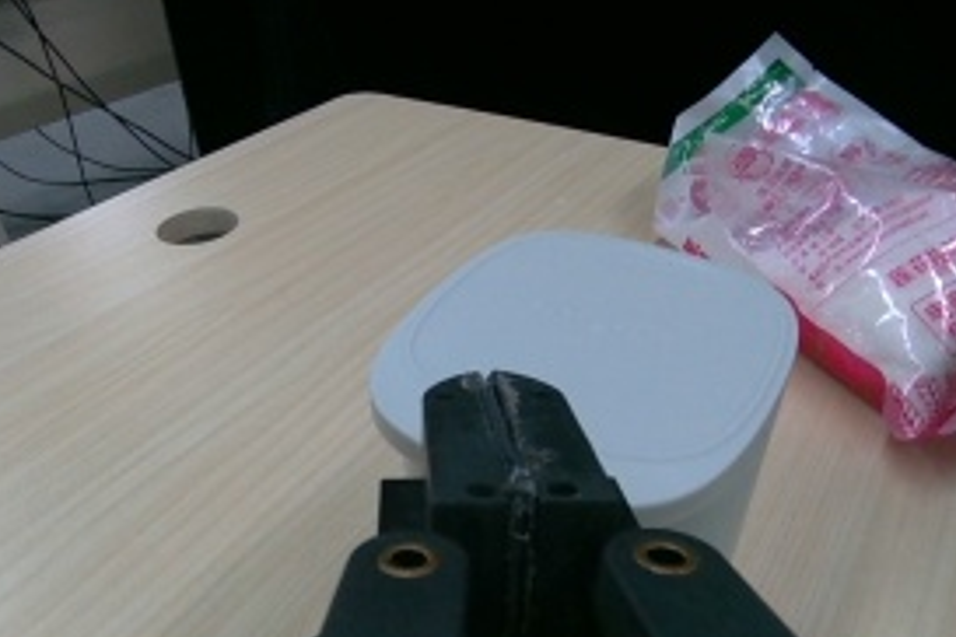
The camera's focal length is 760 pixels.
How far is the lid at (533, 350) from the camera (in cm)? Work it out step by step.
Physical span ≈ 7.4 cm
Endpoints: (404, 322), (774, 404)
Span in pixels = √((774 - 404)² + (404 - 322)²) = 379 px
Depth = focal length × physical span / span in pixels = 760 × 7.4 / 379 = 14.8 cm
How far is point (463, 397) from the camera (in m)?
0.12
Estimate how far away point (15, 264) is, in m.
0.44
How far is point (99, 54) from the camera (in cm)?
160.9
